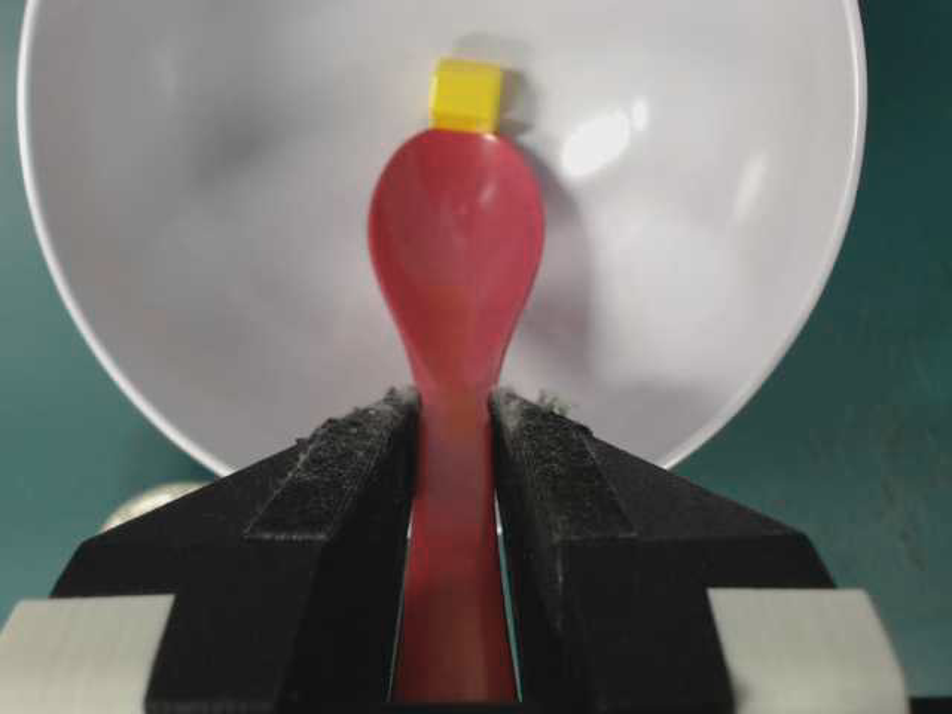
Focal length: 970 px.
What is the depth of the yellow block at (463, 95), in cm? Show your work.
Actual size ≈ 1.5 cm
Endpoints: (429, 92), (500, 99)
Size in pixels = sqrt((500 - 429)^2 + (99 - 92)^2) = 71 px
Depth = focal length * actual size / size in pixels = 970 * 1.5 / 71 = 20.5 cm
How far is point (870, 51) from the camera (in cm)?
22.4
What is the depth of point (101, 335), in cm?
18.4
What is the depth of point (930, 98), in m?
0.224
